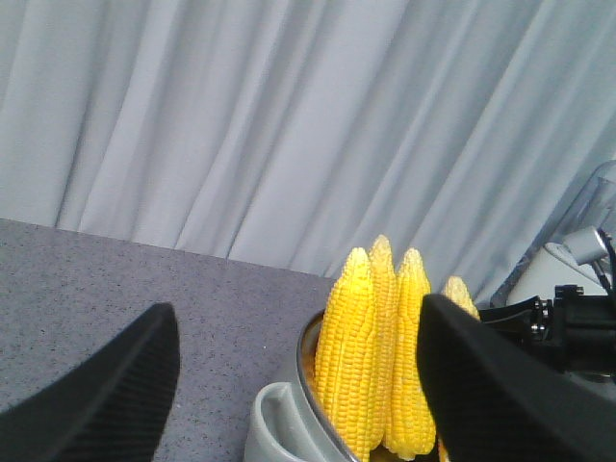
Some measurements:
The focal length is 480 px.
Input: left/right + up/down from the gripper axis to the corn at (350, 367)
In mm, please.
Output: right 42 millimetres, down 164 millimetres
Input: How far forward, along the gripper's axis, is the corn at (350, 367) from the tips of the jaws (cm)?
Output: around 18.3 centimetres
